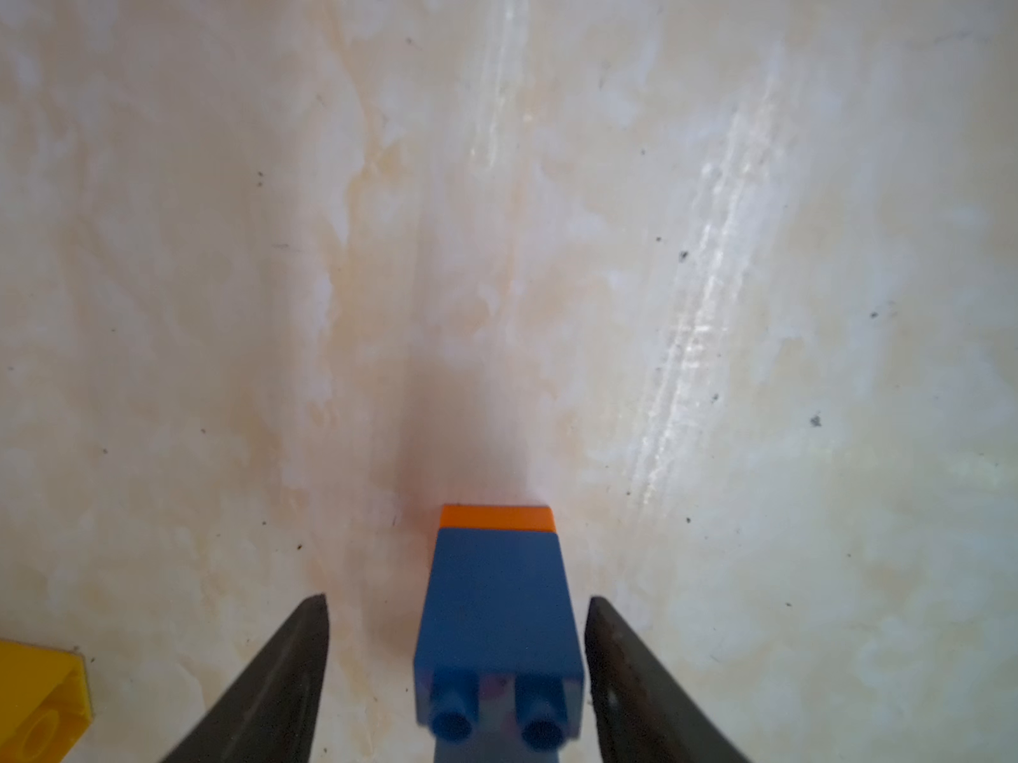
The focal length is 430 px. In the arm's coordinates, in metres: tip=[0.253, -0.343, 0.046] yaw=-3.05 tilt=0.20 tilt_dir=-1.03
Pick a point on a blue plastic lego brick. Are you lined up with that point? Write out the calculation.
Blue plastic lego brick: pixel (495, 658)
Going straight down, the gripper lands at: (456, 615)
Gap right in the image ≈ 0.008 m
Gap up in the image ≈ 0.004 m
Image right, in the arm's axes = (cos(yaw), sin(yaw)) = (cos(-3.05), sin(-3.05)) = (-0.996, -0.091)
Image up, in the arm's axes = (-sin(yaw), cos(yaw)) = (0.091, -0.996)
Move = gap right * image right + gap up * image up = 0.008 * (-0.996, -0.091) + 0.004 * (0.091, -0.996) = (-0.008, -0.005) m
Goal = tip + move = (0.253, -0.343) + (-0.008, -0.005) = (0.245, -0.348) m
Length of the move = sqrt((-0.008)^2 + (-0.005)^2) = 0.009 m
Lined up (within 0.02 m)? 0.009 < 0.02, so yes
